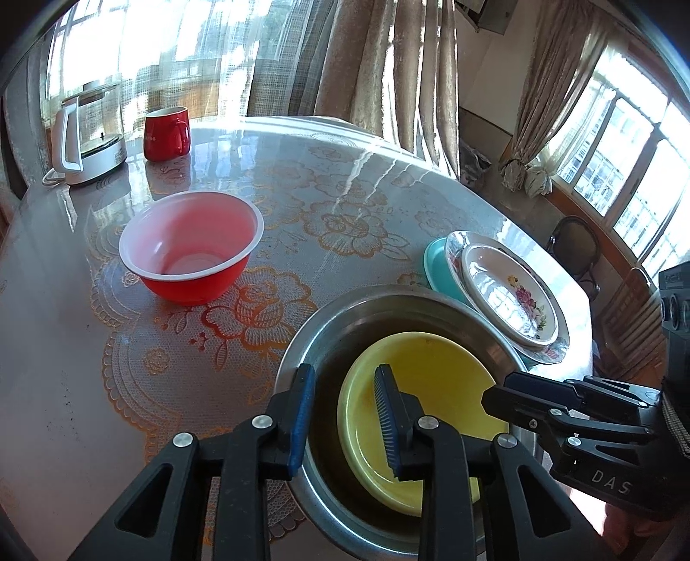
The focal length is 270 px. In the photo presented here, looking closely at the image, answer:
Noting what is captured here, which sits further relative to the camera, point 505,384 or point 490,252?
point 490,252

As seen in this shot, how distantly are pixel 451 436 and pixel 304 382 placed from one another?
62 mm

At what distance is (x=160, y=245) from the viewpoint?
7.43 inches

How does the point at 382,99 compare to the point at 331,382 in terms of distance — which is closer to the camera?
the point at 331,382

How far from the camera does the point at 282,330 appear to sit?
0.646 ft

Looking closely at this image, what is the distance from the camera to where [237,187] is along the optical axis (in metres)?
0.32

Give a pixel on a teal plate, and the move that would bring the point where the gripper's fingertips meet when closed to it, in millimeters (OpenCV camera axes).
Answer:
(436,263), offset (105, -76, 153)

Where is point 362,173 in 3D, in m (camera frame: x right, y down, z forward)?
(0.035, -0.232, 0.444)

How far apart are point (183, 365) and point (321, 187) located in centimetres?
30.8

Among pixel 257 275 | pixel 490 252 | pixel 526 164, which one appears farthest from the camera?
pixel 526 164

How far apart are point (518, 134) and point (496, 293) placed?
6.787 feet

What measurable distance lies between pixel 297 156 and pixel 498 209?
6.898 feet

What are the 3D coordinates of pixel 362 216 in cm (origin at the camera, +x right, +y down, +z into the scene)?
(2.6, -11.1, 33.7)

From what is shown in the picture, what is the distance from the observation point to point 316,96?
0.82 m

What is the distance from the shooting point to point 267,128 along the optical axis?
0.53 m

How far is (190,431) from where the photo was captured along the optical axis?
129 mm

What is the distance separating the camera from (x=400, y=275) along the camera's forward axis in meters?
0.28

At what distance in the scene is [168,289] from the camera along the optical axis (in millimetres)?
147
